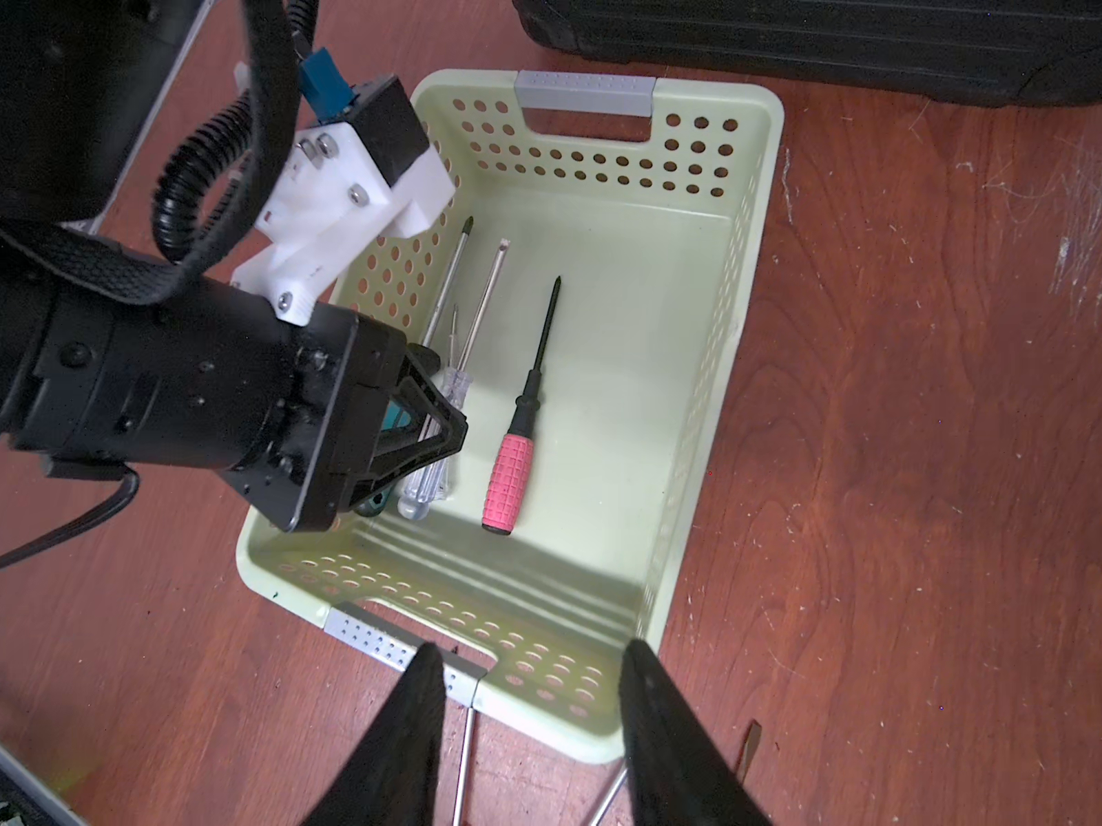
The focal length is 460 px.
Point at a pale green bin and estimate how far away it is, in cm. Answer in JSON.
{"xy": [546, 595], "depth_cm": 27.3}
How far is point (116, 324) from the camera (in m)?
0.112
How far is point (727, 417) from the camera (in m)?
0.274
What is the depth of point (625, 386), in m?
0.291
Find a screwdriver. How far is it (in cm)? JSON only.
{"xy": [510, 477], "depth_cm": 27.5}
